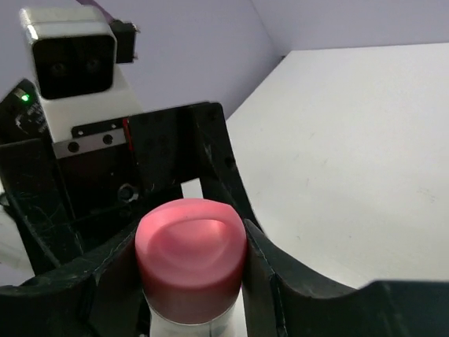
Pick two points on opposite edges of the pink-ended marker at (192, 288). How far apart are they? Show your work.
Physical size ~ 3.7 cm
Opposite edges: (143, 288), (239, 288)
Apparent size = 239 - 143 = 96 px
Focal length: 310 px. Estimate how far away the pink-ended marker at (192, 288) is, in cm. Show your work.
Depth = focal length * physical size / apparent size = 310 * 3.7 / 96 = 11.9 cm
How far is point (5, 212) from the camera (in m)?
0.311
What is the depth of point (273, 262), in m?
0.090
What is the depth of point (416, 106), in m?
0.508
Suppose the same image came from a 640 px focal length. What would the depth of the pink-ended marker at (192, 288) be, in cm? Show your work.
Depth = focal length * physical size / apparent size = 640 * 3.7 / 96 = 24.7 cm
